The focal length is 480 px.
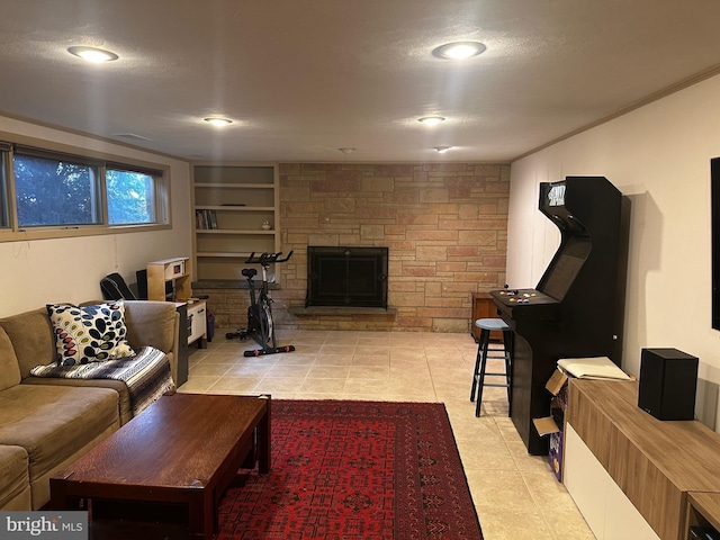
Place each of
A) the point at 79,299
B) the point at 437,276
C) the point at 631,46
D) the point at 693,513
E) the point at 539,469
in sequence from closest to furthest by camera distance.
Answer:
the point at 693,513, the point at 631,46, the point at 539,469, the point at 79,299, the point at 437,276

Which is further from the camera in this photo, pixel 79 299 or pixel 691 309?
pixel 79 299

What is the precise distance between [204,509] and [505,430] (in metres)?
2.22

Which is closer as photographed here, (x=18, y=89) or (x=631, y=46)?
(x=631, y=46)

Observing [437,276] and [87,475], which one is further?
[437,276]

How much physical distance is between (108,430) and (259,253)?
3.76 metres

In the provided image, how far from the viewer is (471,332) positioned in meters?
5.92

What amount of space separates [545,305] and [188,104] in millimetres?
2496

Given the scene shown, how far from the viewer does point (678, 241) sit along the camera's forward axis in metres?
2.36

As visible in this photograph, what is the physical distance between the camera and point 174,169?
5.86m

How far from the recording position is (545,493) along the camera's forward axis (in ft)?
8.61

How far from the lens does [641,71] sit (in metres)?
2.15

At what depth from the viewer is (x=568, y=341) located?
2.94 m

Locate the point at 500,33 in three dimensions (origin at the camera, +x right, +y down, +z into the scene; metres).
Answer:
(0.50, -0.84, 1.69)

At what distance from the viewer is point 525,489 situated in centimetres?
265

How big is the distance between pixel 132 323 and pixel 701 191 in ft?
12.5

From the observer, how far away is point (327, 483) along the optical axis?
2.68 metres

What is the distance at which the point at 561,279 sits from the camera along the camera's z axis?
3.13m

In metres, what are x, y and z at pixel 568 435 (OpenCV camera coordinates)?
(1.15, 0.92, 2.63)

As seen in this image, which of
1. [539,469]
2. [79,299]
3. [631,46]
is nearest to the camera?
[631,46]

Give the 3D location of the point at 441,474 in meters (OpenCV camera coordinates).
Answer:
(0.48, 1.19, 2.78)

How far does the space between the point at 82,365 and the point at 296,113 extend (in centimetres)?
225

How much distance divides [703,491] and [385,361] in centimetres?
347
